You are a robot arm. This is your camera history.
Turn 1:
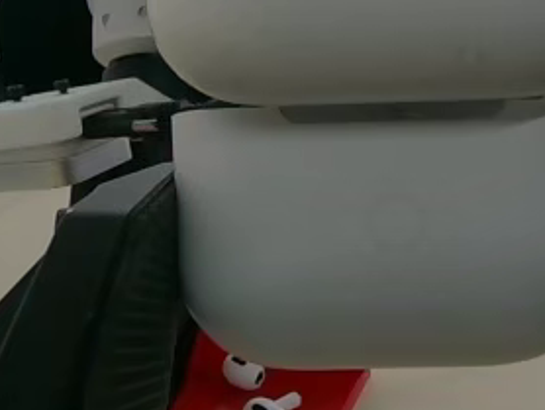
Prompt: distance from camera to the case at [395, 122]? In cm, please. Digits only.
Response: 8.3

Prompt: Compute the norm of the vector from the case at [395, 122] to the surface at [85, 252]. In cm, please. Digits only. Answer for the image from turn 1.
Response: 3.5

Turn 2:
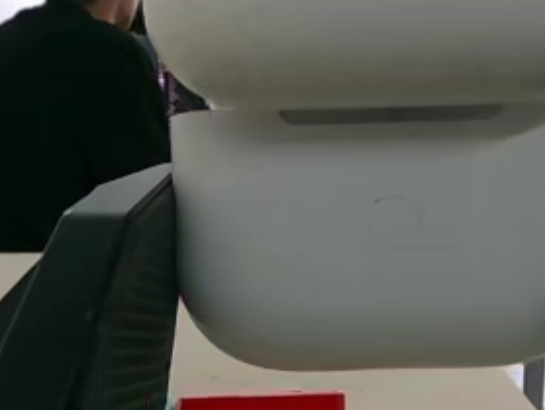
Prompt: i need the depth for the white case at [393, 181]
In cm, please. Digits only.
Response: 8.4

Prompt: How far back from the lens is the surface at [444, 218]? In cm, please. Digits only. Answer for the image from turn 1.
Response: 8.1

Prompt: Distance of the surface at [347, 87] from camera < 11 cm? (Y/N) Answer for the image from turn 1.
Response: Y.

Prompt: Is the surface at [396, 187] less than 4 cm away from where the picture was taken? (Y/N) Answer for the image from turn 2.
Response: N.

